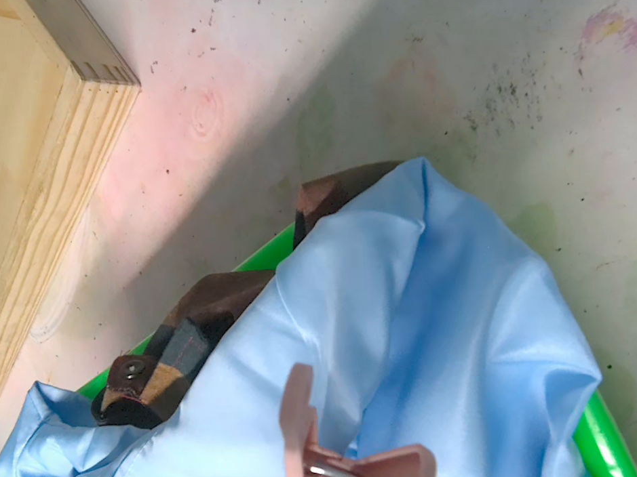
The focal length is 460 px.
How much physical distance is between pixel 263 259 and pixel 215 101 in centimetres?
16.1

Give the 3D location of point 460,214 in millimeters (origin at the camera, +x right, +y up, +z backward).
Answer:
(47, 6, -159)

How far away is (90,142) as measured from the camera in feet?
1.212

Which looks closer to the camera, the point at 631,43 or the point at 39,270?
the point at 631,43

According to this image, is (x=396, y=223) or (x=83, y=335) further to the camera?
(x=83, y=335)

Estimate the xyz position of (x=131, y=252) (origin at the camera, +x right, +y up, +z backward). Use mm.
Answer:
(-169, -13, -406)

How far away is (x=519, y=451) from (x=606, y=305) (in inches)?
4.83

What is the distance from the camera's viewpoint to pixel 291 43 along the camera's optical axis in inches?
11.99

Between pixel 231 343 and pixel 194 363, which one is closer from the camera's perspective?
pixel 231 343

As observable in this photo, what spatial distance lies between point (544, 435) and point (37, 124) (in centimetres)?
46.7

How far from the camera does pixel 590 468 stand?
166 millimetres

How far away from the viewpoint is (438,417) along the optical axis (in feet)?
0.477

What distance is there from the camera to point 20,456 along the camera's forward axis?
0.905 ft

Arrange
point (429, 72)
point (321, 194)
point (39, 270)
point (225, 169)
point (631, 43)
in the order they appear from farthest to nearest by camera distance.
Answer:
1. point (39, 270)
2. point (225, 169)
3. point (429, 72)
4. point (631, 43)
5. point (321, 194)

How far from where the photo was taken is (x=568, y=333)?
0.473 feet

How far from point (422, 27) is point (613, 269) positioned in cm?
15.2

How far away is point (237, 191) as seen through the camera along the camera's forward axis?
1.120 ft

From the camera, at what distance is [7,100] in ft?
1.465

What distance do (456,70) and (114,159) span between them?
0.281 metres

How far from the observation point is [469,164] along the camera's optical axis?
0.871ft

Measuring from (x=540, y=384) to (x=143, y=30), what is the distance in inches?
13.61

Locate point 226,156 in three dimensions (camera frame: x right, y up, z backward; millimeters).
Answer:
(-67, 53, -341)

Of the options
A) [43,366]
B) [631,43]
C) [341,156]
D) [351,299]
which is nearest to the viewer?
[351,299]
